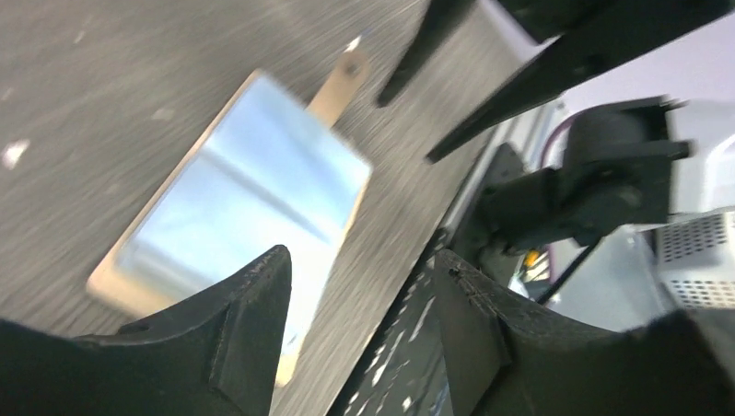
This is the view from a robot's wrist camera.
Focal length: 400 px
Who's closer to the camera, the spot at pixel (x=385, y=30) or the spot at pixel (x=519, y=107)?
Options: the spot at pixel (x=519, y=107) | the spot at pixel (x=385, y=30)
the spot at pixel (x=519, y=107)

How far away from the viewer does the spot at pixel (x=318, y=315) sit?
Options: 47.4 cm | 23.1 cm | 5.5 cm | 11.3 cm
23.1 cm

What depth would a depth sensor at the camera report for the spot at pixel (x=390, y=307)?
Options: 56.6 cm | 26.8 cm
26.8 cm

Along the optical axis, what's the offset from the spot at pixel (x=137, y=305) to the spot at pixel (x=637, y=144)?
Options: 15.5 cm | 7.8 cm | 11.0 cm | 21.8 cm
7.8 cm

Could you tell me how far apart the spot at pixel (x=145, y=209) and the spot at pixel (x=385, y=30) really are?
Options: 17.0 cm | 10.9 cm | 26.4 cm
26.4 cm

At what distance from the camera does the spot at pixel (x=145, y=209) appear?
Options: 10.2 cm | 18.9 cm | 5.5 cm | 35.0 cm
18.9 cm

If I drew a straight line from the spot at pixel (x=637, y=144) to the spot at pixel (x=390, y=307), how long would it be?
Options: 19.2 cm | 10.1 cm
19.2 cm

